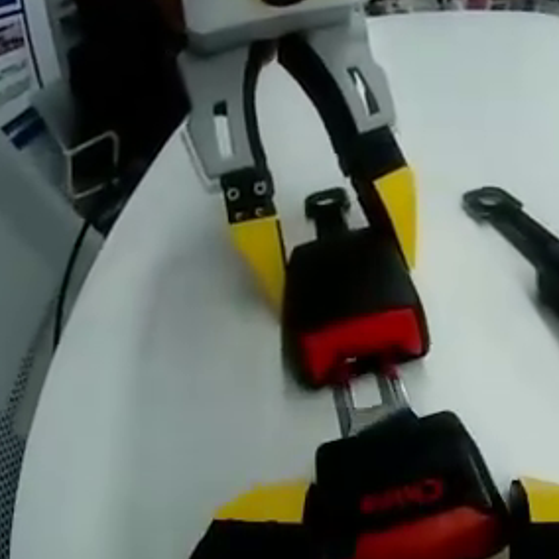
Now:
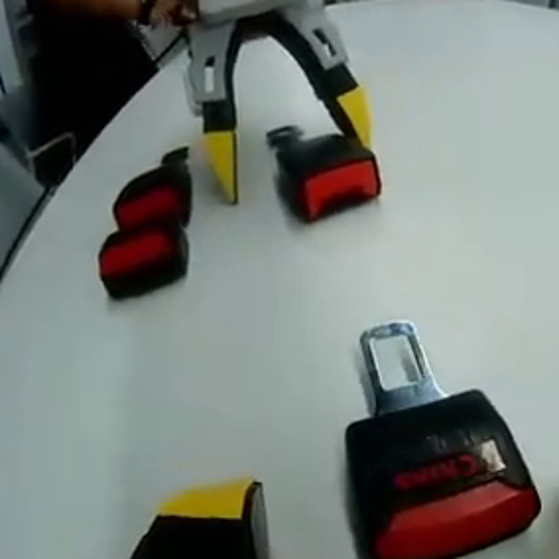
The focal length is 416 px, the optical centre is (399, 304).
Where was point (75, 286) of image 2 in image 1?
[210, 467]
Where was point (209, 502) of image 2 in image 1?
on the gripper
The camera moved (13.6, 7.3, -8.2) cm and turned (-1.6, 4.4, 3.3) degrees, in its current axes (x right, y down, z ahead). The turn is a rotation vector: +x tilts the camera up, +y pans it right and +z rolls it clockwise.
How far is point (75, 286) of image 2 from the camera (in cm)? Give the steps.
Match in image 1: (210, 467)
Lens distortion: too large to triangulate
Depth ≈ 21.1 cm
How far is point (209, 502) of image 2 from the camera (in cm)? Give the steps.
Match in image 1: it moves with the camera, so can't triangulate
Depth ≈ 8.8 cm
